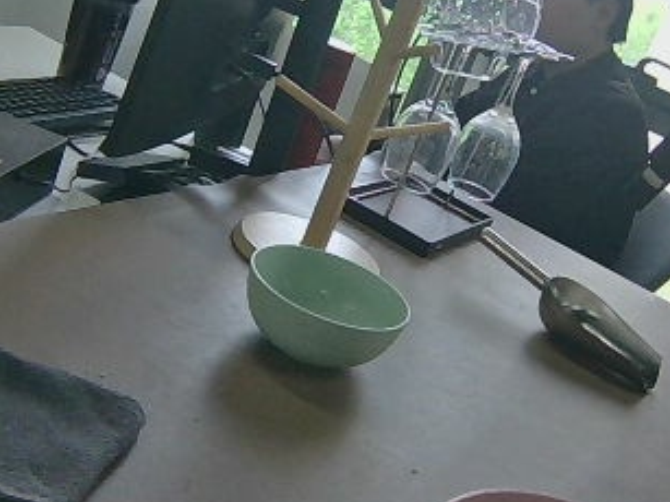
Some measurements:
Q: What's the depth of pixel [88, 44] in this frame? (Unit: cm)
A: About 152.5 cm from the camera.
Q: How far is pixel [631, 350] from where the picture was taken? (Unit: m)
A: Roughly 1.002 m from the viewpoint.
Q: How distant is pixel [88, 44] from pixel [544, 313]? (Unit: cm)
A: I get 84.8 cm.
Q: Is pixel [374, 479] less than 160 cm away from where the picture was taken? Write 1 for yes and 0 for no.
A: 1
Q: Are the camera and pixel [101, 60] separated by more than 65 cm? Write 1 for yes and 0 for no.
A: 1
